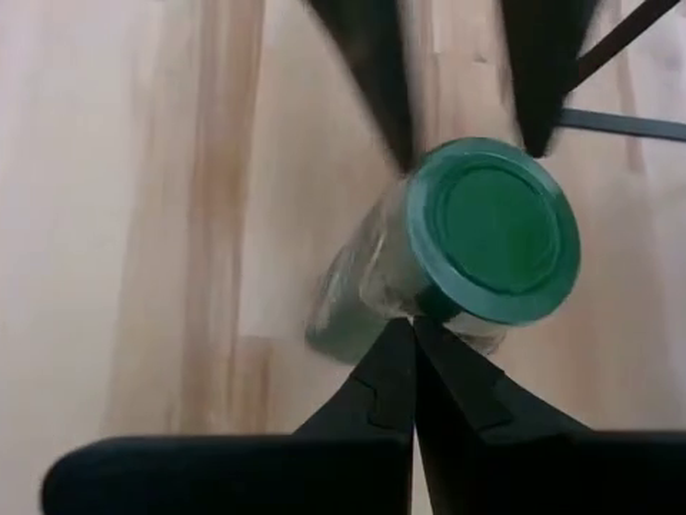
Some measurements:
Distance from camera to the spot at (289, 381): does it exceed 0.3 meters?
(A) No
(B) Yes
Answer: A
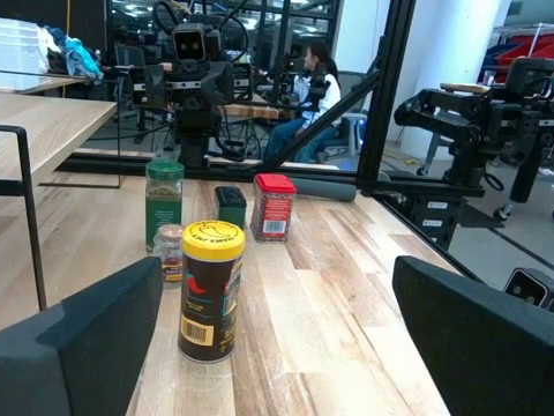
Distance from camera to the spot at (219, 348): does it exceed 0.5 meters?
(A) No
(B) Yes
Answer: A
